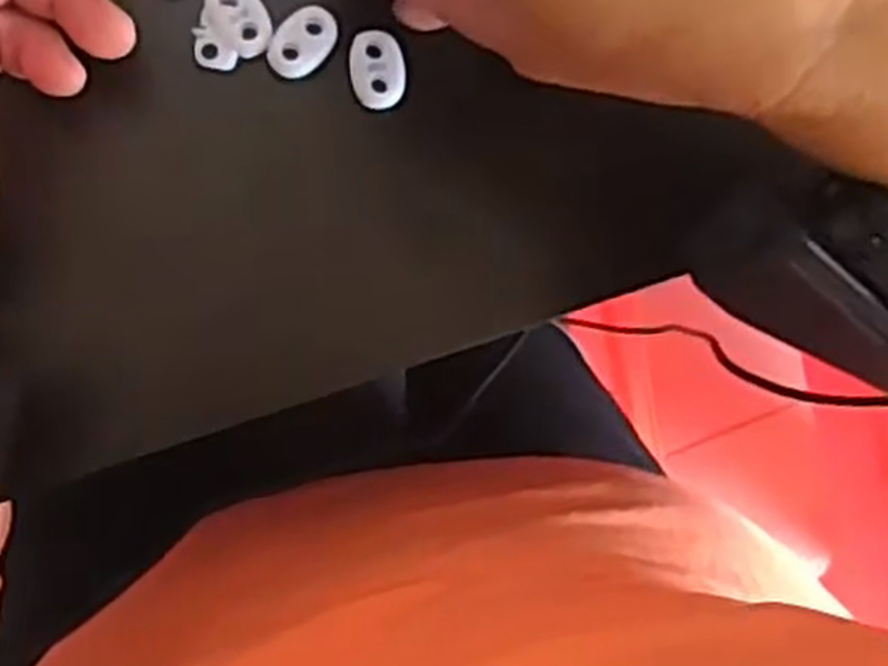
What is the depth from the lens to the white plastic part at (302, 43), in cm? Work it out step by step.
Opposite edges: (274, 72), (332, 13)
True size across the view ≈ 2.4 cm
Size in pixels = √((332 − 274)² + (72 − 13)²) = 83 px
Focal length ≈ 1120 px
Distance from the camera = focal length × true size ÷ size in pixels = 1120 × 2.4 ÷ 83 = 32.4 cm
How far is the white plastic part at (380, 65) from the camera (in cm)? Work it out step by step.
Opposite edges: (377, 29), (377, 112)
True size across the view ≈ 2.4 cm
Size in pixels = 112 − 29 = 83 px
Distance from the camera = focal length × true size ÷ size in pixels = 1120 × 2.4 ÷ 83 = 32.4 cm
